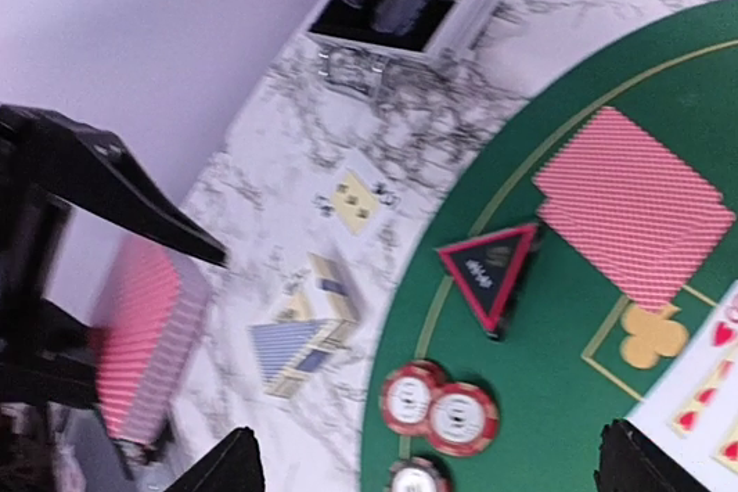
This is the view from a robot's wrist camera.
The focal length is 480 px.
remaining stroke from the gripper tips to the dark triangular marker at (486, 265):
0.16 meters.
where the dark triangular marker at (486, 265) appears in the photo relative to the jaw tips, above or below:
Above.
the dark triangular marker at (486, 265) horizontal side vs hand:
Right.
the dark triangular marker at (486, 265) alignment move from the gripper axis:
Right by 0.03 meters, down by 0.05 meters.
